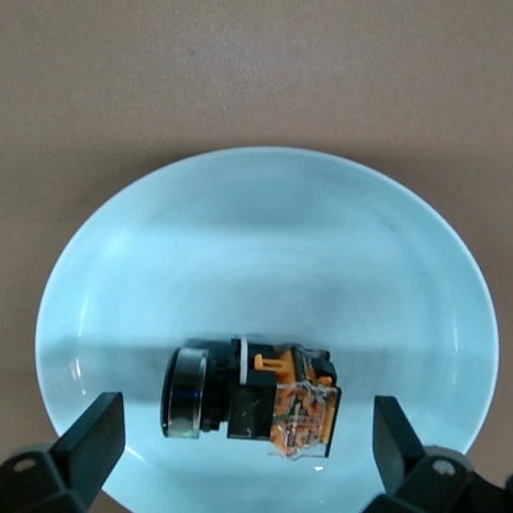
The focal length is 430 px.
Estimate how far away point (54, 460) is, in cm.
11.3
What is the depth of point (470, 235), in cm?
17.4
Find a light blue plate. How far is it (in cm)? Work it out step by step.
Position in the image: (269, 243)
Endpoints: (36, 330), (495, 330)
Size in the image = 495 - 36 = 459 px
Physical size ≈ 17.7 cm
Distance = focal length · physical size / size in the image = 430 · 17.7 / 459 = 16.6 cm
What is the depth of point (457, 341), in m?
0.176
